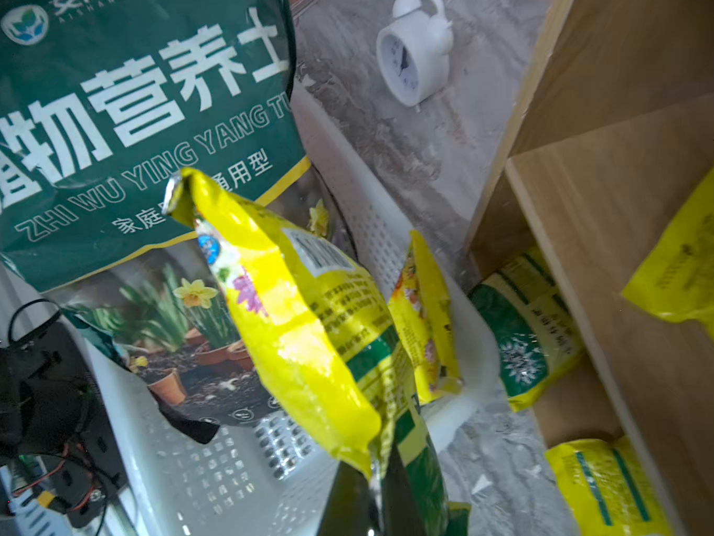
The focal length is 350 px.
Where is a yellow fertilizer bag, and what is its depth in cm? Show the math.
Pixel: (419, 300)
Endpoints: (406, 261), (448, 392)
Size in pixels = √((448 − 406)² + (392 − 261)²) = 138 px
True size ≈ 8.9 cm
Depth = focal length × true size / size in pixels = 350 × 8.9 / 138 = 22.6 cm
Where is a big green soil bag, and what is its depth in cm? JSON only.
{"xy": [95, 70], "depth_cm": 16.4}
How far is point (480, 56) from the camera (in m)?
0.480
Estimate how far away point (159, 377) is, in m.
0.240
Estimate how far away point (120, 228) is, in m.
0.186
